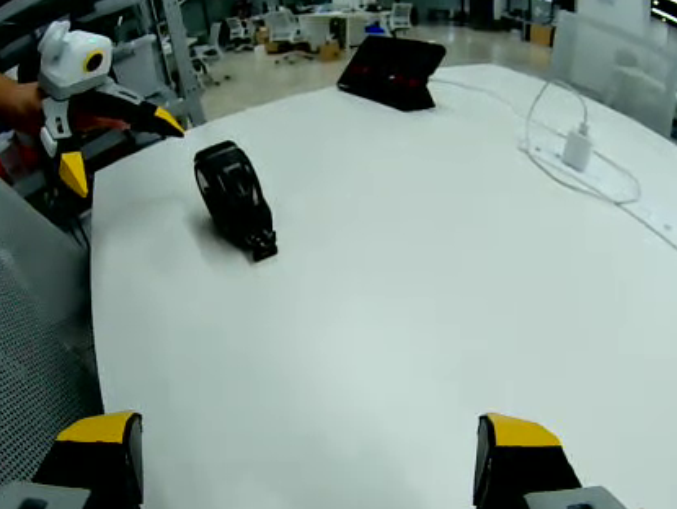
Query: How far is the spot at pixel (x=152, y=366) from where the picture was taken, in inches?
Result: 8.6 inches
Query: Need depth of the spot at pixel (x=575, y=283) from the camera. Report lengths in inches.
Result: 10.2 inches
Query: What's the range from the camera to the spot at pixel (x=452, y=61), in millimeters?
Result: 3502 millimeters
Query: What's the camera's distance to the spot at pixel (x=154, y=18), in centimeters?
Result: 99.1 centimeters
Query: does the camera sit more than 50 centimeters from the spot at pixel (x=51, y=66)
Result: no
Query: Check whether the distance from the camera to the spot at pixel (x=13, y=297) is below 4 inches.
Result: no
